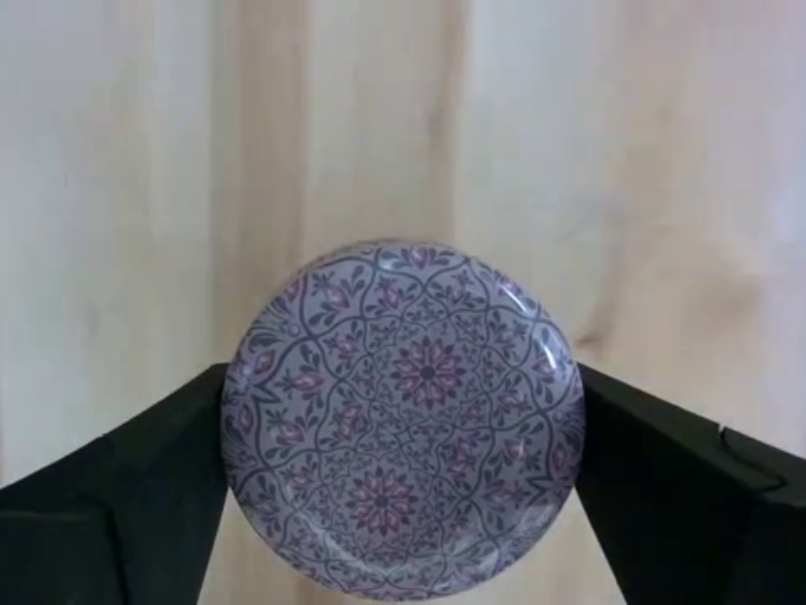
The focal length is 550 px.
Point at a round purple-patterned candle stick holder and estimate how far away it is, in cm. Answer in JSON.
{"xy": [403, 426], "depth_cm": 8.8}
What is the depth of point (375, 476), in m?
0.09
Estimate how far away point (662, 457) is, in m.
0.07
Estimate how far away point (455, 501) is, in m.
0.09
